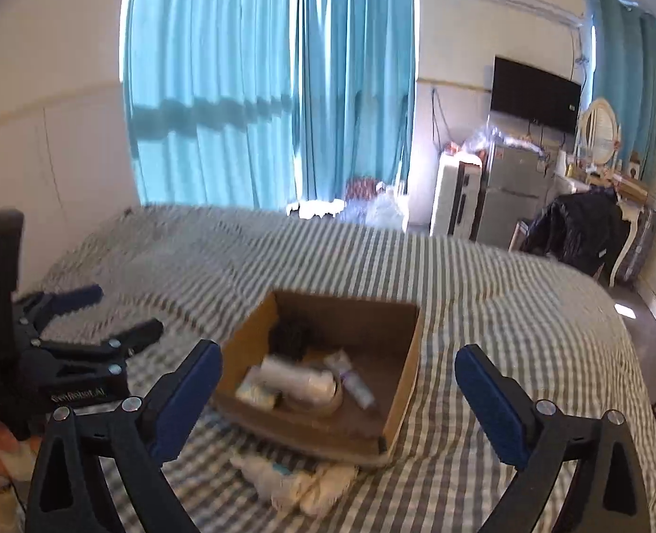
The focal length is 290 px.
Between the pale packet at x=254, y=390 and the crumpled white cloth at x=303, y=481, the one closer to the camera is the crumpled white cloth.
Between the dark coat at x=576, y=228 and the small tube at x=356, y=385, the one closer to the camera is the small tube.
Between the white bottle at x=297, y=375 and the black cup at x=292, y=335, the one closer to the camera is the white bottle.
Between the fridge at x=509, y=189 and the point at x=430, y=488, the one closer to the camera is the point at x=430, y=488.
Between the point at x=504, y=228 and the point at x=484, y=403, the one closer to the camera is the point at x=484, y=403.
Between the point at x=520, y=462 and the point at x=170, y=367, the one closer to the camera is the point at x=520, y=462.
